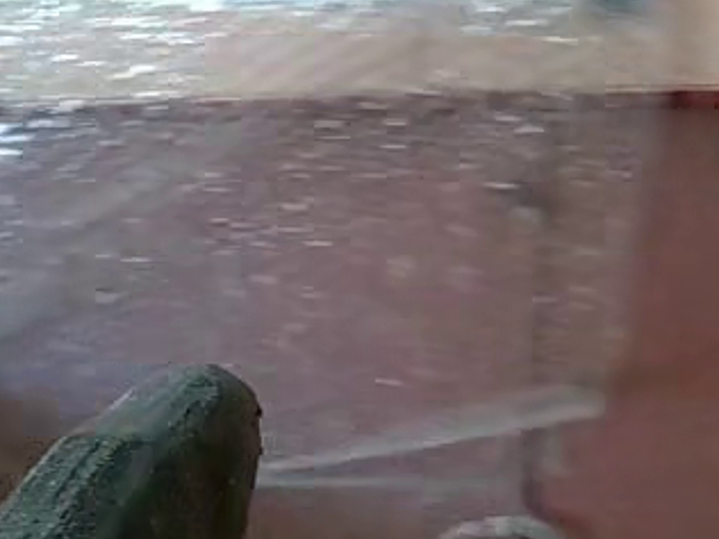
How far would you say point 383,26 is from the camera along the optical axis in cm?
36.3

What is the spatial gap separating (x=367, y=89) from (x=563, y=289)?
141 millimetres

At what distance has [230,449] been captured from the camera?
0.309 feet

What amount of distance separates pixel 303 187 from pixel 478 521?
14.10 inches

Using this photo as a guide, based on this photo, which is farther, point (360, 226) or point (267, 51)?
point (360, 226)

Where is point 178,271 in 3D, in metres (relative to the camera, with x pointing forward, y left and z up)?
(0.469, 0.088, -0.002)

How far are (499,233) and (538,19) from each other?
0.348ft

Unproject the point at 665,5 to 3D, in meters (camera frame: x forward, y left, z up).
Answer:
(0.361, -0.120, 0.103)

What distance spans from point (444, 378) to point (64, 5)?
0.259 meters

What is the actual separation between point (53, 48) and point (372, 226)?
0.490 ft

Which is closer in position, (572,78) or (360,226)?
(572,78)

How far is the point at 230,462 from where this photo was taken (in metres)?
0.094

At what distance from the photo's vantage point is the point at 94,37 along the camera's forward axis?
0.380 metres

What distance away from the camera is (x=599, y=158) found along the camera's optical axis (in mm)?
396

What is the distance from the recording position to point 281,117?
39.6 cm

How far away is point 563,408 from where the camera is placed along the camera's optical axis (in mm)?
503

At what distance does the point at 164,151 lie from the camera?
415 millimetres

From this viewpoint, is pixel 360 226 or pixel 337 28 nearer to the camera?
pixel 337 28

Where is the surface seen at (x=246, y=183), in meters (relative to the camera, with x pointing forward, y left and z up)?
(0.424, 0.049, 0.038)

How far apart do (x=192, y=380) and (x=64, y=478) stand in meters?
0.022

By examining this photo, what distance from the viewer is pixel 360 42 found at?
0.368 metres
